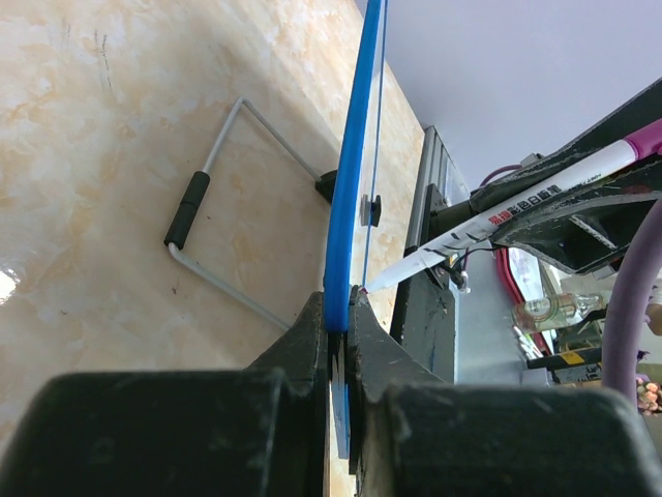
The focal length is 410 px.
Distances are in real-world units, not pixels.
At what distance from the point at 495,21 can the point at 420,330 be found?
546 mm

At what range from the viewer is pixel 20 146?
17.1cm

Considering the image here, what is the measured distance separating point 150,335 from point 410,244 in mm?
377

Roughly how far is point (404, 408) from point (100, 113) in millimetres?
232

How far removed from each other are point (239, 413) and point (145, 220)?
202 millimetres

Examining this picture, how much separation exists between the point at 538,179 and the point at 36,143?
0.22 meters

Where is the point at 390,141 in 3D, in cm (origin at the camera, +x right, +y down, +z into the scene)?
(7.8, -15.5, 58.1)

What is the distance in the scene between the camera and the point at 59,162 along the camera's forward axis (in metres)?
0.18

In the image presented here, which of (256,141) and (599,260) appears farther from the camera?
(256,141)

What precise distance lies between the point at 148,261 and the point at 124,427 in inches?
7.47

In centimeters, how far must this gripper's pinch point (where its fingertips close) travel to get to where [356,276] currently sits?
22.7

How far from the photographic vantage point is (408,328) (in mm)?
427

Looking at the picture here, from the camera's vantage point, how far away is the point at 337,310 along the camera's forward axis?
0.330ft

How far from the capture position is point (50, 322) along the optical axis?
0.525ft

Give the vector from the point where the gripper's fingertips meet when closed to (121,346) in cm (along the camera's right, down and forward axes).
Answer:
(-9.8, 2.5, 3.1)

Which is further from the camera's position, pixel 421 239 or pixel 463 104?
pixel 463 104

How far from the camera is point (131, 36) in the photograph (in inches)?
9.46

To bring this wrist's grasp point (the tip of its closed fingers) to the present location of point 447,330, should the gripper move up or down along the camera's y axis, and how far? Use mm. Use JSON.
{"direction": "down", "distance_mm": 84}

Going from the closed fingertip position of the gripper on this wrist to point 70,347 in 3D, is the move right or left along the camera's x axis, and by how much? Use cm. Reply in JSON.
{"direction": "left", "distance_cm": 10.9}

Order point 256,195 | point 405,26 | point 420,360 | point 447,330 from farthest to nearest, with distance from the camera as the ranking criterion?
point 405,26
point 447,330
point 420,360
point 256,195

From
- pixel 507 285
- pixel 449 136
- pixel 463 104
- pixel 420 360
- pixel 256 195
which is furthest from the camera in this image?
pixel 507 285

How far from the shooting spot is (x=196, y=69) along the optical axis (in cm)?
27.9

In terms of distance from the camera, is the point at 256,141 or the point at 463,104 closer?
the point at 256,141

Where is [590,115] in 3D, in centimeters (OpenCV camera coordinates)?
(46.9, -24.7, 73.8)

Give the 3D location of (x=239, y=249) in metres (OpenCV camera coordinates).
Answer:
(-0.063, 0.000, 0.262)

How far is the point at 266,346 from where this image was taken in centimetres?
25.5

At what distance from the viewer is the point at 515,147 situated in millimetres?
813
